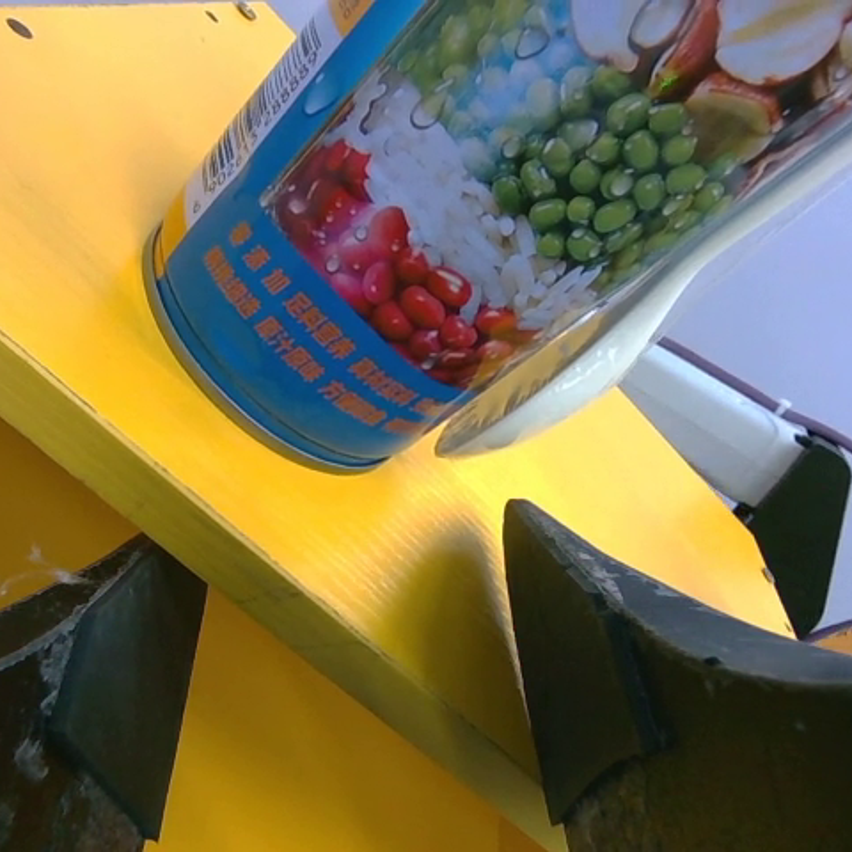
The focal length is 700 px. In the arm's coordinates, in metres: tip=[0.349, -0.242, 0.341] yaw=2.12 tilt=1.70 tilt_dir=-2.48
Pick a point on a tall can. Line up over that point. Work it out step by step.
Tall can: pixel (453, 178)
Spot straight below the gripper: (353, 514)
Error right in the image: about -0.038 m (measured parallel to the ground, though from here the point appears right of the landing spot)
Error up in the image: about -0.007 m (measured parallel to the ground, though from here the point appears above the landing spot)
Image right, in the arm's axes = (cos(yaw), sin(yaw)) = (cos(2.12), sin(2.12)) = (-0.522, 0.853)
Image up, in the arm's axes = (-sin(yaw), cos(yaw)) = (-0.853, -0.522)
Move = error right * image right + error up * image up = -0.038 * (-0.522, 0.853) + (-0.007) * (-0.853, -0.522) = (0.026, -0.029) m
New position = tip + move = (0.349, -0.242) + (0.026, -0.029) = (0.375, -0.271) m
Length of the move = sqrt(0.026^2 + (-0.029)^2) = 0.039 m
Lined up to begin with (within 0.02 m)? 0.039 >= 0.02, so no
